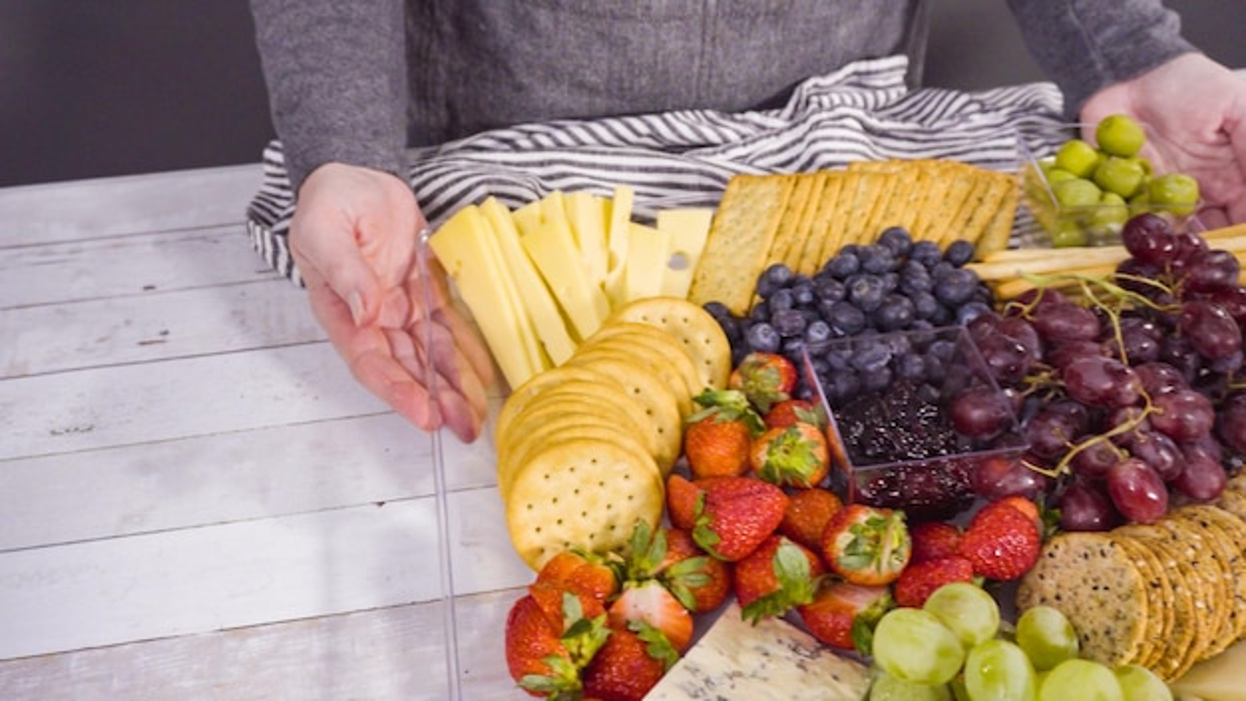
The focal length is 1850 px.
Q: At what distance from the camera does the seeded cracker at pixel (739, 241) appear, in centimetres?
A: 88.1 centimetres
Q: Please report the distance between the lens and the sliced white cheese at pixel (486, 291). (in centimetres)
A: 83.0 centimetres
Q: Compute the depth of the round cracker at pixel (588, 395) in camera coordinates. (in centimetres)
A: 76.9 centimetres
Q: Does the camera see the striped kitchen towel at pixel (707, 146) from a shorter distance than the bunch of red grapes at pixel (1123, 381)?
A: No
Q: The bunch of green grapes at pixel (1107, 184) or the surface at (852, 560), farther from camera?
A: The bunch of green grapes at pixel (1107, 184)
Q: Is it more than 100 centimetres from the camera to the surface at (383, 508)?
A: No
